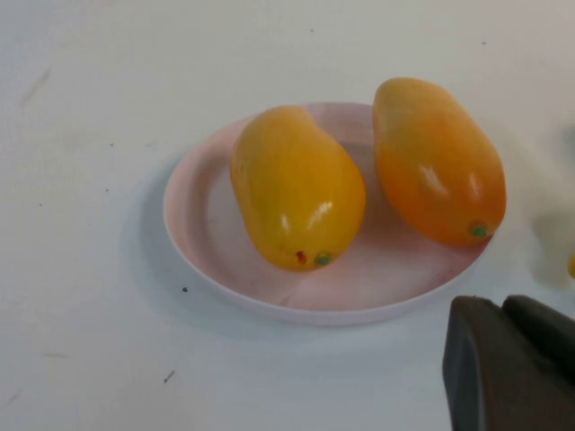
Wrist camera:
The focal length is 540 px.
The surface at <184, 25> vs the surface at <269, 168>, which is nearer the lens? The surface at <269, 168>.
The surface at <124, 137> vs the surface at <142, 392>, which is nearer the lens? The surface at <142, 392>.
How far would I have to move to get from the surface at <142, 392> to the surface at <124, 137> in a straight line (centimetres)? 21.2 cm.
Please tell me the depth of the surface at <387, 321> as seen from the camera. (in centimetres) 25.6 cm.
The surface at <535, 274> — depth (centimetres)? 27.2 cm.
